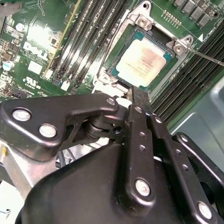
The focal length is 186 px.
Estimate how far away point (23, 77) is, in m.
0.210
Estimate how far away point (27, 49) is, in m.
0.193
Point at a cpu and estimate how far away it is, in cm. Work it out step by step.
Position in the image: (147, 62)
Edge pixels: (127, 81), (154, 44)
Span in pixels = sqrt((154 - 127)^2 + (81 - 44)^2) = 46 px
True span: about 4.8 cm
Distance from the camera = focal length * true span / span in pixels = 186 * 4.8 / 46 = 19.4 cm
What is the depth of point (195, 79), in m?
0.214
